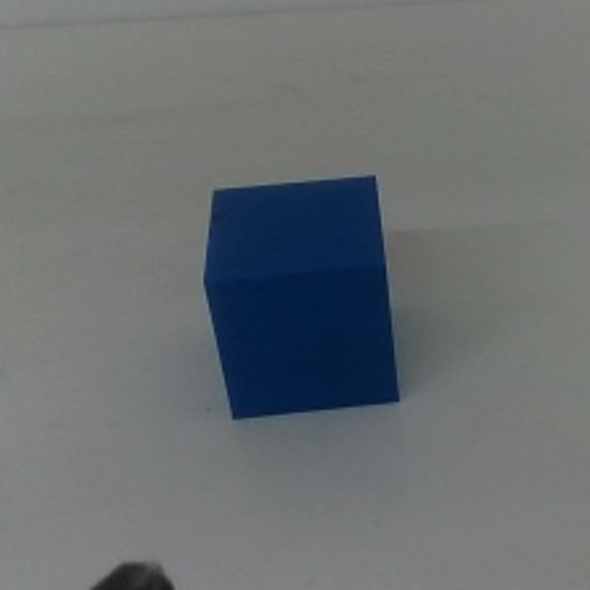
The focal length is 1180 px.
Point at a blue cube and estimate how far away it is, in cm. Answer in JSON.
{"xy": [301, 296], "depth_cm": 33.0}
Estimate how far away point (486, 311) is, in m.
0.393
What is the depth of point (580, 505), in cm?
31.9
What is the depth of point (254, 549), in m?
0.312
